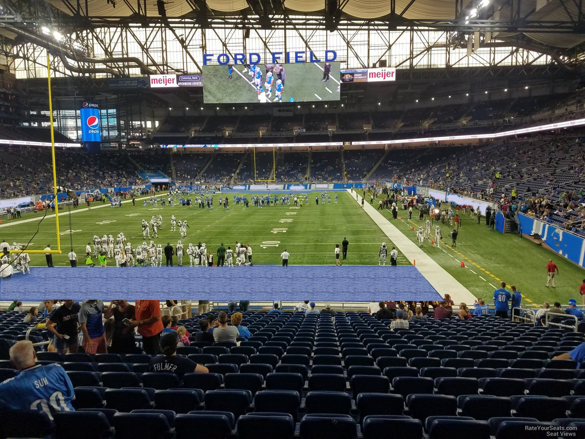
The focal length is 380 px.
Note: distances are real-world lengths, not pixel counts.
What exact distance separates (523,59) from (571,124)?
2192 centimetres

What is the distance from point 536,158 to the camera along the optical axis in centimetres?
4053

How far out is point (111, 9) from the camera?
3588cm

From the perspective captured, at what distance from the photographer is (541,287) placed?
16188 millimetres

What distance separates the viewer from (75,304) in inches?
279

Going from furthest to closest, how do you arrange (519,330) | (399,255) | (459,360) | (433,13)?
(433,13)
(399,255)
(519,330)
(459,360)

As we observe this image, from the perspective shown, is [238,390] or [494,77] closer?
[238,390]

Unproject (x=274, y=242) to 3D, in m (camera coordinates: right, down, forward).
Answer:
(-1.18, 1.51, 24.86)

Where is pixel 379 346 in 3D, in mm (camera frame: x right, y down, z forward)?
(1605, 2345, 7035)

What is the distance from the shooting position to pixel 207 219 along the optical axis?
3419 centimetres

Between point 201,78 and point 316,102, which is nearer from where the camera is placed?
point 201,78

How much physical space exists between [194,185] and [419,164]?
131 ft

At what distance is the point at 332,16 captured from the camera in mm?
14062

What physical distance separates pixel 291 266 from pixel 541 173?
32.3 meters

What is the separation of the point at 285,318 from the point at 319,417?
805 centimetres

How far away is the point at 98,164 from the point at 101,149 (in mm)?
4023

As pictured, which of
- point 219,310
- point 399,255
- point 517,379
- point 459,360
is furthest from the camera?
point 399,255

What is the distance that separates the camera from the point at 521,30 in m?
14.4

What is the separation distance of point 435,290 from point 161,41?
182 feet

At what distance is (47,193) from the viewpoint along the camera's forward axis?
46.8 meters

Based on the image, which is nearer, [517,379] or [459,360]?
[517,379]

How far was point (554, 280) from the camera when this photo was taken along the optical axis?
55.3ft

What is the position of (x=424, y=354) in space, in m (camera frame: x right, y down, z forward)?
(2.23, 2.28, 6.43)
